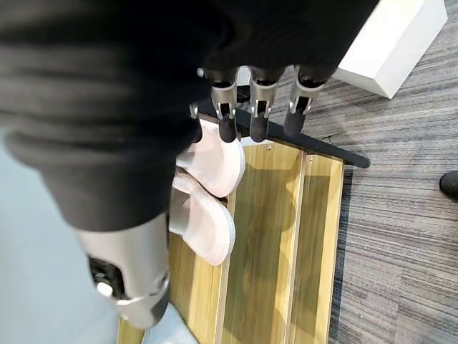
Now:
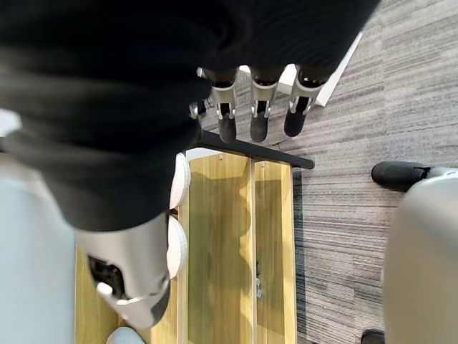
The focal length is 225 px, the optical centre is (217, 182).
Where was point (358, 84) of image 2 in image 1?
[437, 77]
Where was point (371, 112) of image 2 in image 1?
[449, 110]
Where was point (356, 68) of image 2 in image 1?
[436, 58]
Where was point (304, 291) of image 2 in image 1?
[340, 296]
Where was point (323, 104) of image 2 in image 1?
[390, 96]
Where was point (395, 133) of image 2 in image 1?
out of view
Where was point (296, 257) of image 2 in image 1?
[336, 260]
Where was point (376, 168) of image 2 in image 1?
[446, 177]
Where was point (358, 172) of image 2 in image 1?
[423, 177]
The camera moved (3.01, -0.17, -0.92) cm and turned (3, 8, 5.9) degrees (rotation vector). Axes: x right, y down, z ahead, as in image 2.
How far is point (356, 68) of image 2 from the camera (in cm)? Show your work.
Same point in image 1: (436, 58)
Lens distortion: too large to triangulate
Depth ≈ 59.9 cm
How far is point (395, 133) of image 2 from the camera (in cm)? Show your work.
Same point in image 1: out of view, so can't triangulate
Depth ≈ 53.8 cm
